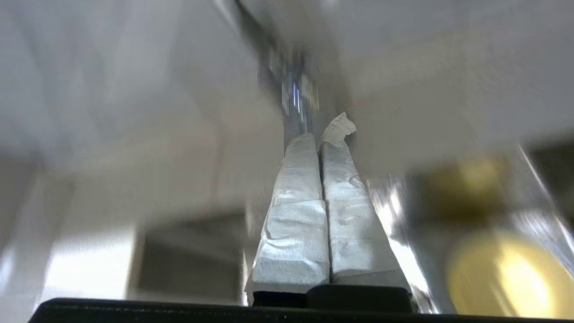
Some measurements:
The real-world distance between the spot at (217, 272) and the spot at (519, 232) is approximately 0.427 meters.
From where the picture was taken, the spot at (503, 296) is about 0.349 meters away.
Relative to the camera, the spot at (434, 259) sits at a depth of 0.397 meters.
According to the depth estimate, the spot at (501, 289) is 0.353 meters from the camera.
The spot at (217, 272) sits 0.457 meters from the camera.
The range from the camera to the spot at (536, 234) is 0.357 meters.
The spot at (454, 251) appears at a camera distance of 0.390 meters.
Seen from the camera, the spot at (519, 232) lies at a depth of 0.366 meters.
